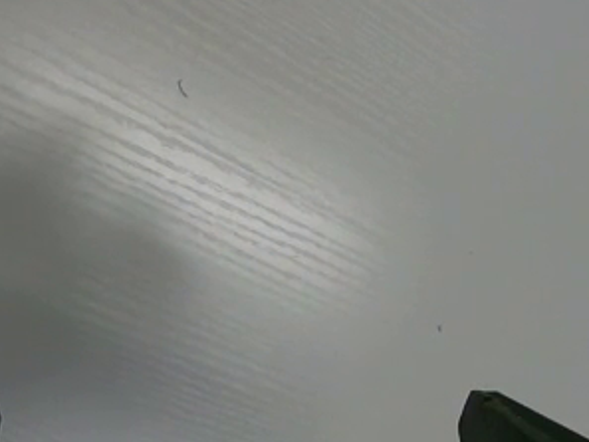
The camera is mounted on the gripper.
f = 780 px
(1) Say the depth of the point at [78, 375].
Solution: approximately 10.7 in
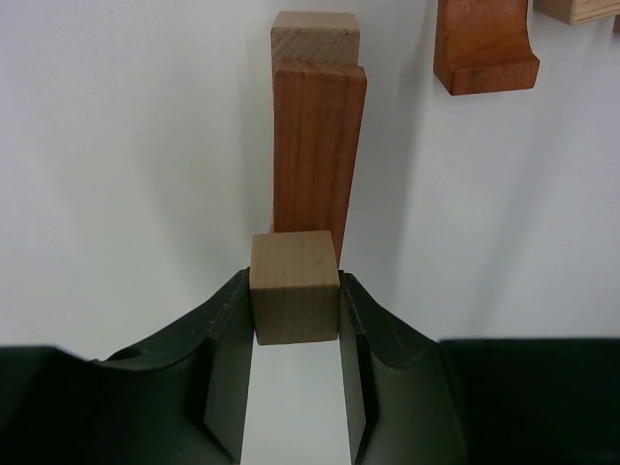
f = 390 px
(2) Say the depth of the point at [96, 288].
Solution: approximately 9.9 in
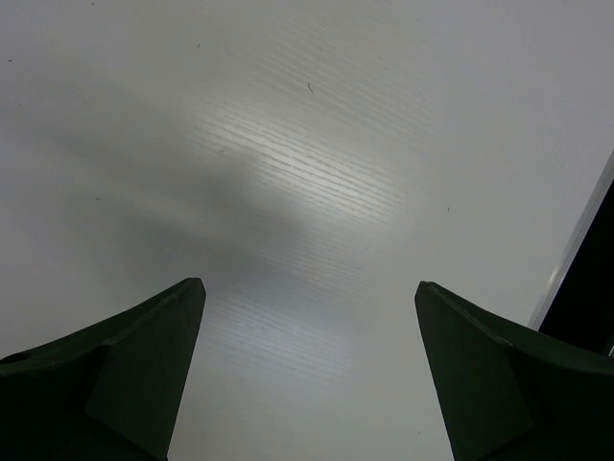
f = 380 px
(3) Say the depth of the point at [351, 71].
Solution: approximately 10.0 in
